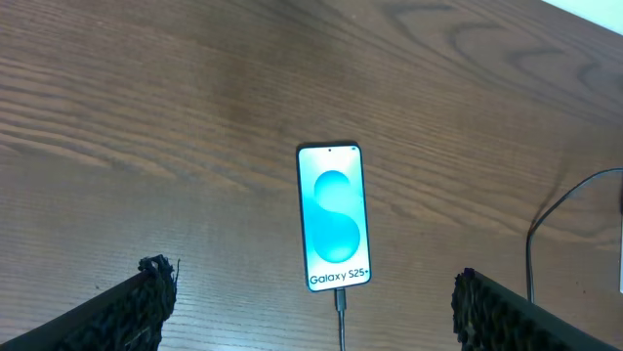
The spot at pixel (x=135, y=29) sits 31.6 cm from the camera.
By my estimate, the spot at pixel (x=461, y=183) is 41.2 cm from the camera.
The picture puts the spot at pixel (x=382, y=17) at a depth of 39.3 cm.
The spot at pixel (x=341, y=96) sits 37.2 cm from the camera.
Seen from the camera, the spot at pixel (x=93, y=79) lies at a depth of 30.4 cm.
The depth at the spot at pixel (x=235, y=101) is 33.9 cm.
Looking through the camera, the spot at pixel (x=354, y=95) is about 37.7 cm away.
